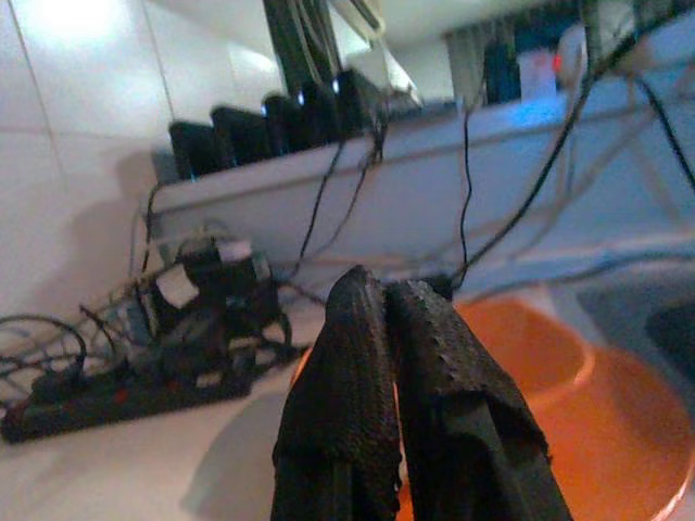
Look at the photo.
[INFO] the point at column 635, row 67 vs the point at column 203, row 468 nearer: point at column 203, row 468
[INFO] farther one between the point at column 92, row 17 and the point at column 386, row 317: point at column 92, row 17
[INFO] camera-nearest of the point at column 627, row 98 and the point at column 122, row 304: point at column 627, row 98
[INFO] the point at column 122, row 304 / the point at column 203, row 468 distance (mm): 416
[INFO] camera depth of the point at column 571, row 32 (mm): 514
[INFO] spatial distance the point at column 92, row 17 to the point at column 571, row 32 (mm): 715
